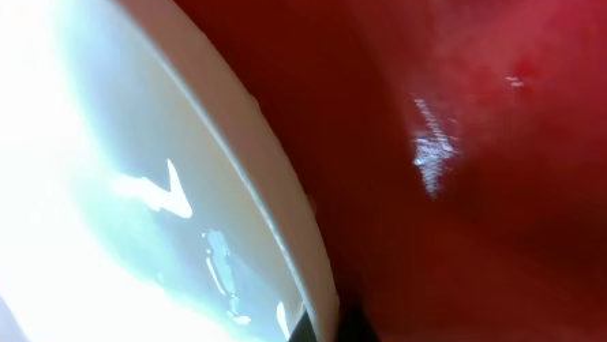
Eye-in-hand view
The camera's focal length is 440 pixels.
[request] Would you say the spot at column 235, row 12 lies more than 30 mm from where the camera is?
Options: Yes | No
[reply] Yes
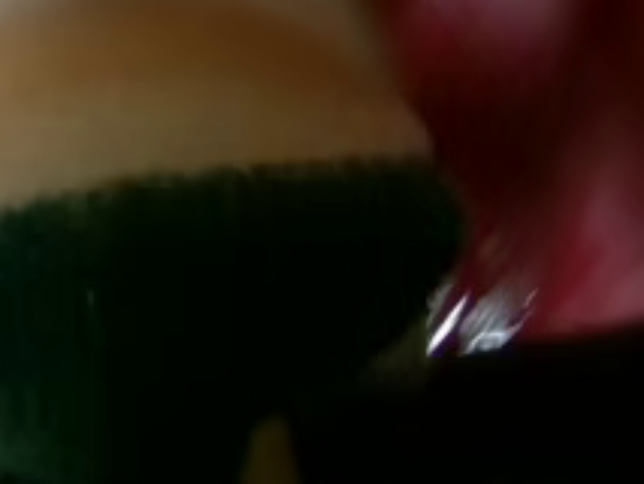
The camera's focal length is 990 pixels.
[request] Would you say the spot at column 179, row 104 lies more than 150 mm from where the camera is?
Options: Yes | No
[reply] No
